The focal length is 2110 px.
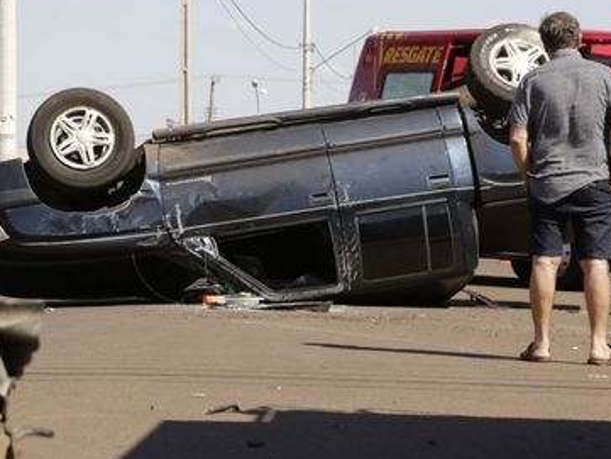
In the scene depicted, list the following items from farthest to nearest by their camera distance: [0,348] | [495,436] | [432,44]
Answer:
[432,44]
[495,436]
[0,348]

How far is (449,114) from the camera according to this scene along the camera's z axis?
15547 mm

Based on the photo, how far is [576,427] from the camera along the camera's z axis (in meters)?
8.89

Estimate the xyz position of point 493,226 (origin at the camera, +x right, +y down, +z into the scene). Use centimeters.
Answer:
(140, -3, 1573)

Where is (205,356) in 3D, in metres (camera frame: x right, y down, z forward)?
(-0.55, 0.70, 11.71)

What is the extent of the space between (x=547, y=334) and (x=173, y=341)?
7.64ft

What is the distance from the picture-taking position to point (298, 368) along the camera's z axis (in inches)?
440

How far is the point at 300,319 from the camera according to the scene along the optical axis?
14715 mm

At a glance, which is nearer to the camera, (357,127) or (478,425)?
(478,425)

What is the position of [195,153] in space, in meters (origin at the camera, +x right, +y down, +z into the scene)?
(-0.81, -0.56, 15.45)

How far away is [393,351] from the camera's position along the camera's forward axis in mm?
12280

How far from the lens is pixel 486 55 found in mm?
15917

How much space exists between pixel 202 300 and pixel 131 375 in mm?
4966

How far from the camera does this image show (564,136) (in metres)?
11.5

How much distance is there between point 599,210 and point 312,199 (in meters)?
4.02

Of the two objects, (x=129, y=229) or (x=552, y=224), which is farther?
(x=129, y=229)

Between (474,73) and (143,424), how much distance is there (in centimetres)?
750

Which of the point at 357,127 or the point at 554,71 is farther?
the point at 357,127

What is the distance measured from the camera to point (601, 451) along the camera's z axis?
8231 millimetres

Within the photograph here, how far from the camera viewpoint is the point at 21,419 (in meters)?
9.02

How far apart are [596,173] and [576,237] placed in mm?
373

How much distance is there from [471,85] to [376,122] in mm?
849

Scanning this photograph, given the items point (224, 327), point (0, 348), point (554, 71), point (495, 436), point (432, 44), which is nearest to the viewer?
point (0, 348)
